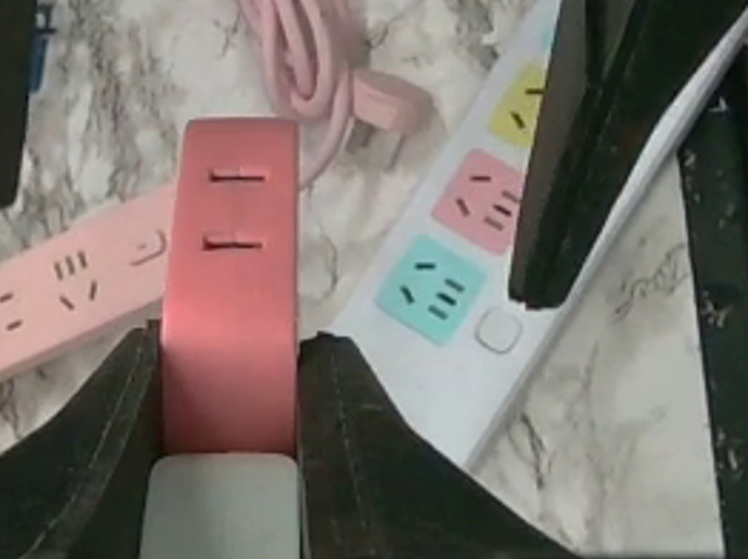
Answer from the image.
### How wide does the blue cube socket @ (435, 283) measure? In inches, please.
roughly 1.4 inches

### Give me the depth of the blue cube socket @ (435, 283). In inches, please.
roughly 17.5 inches

